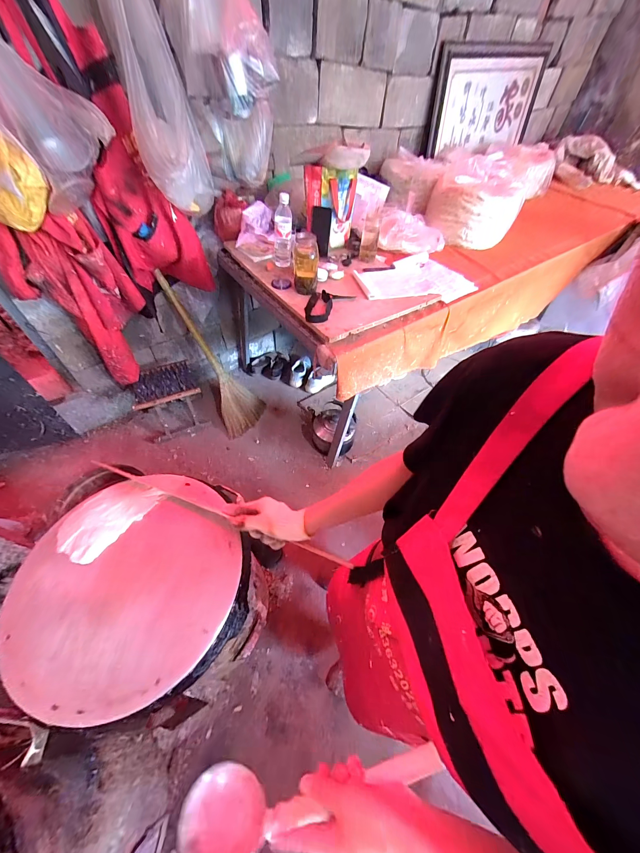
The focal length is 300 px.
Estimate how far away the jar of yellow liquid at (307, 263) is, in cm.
101.3
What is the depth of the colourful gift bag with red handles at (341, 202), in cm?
121.5
